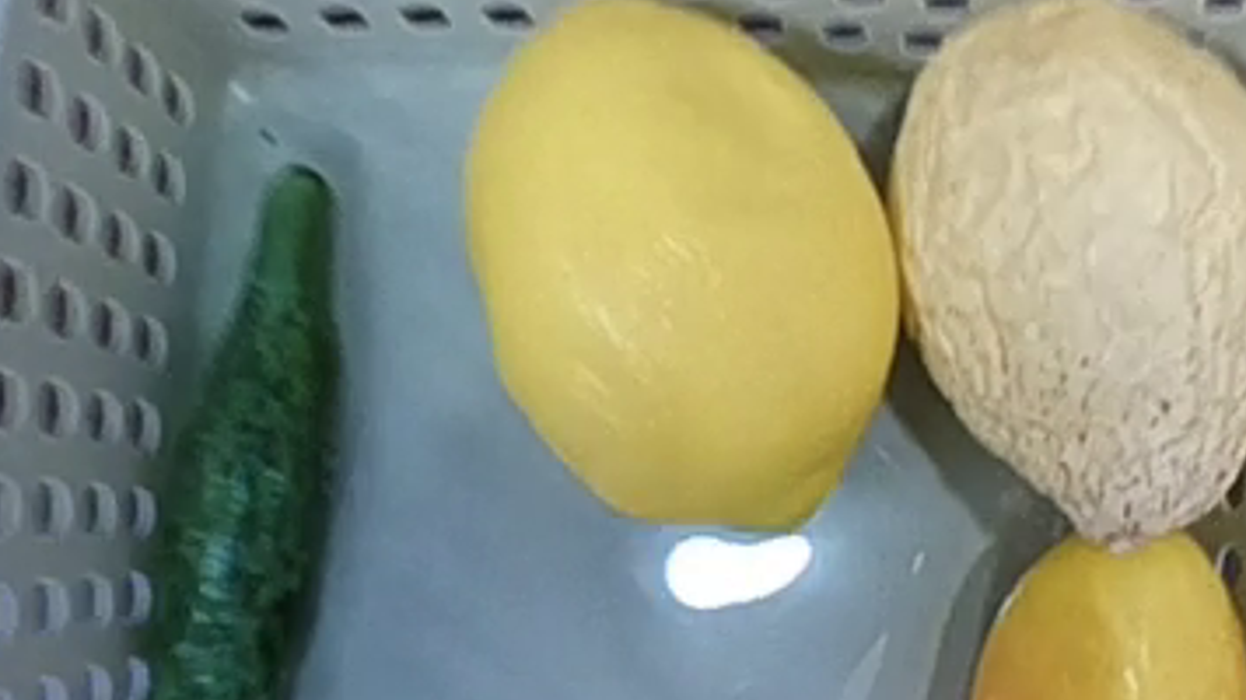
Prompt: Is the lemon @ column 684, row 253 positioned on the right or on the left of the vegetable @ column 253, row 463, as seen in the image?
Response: Right.

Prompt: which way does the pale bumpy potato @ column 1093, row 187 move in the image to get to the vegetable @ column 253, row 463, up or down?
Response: Down.

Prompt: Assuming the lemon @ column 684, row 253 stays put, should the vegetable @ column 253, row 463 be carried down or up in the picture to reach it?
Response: Up.

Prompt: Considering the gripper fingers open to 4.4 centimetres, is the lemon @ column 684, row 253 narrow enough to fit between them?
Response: No.

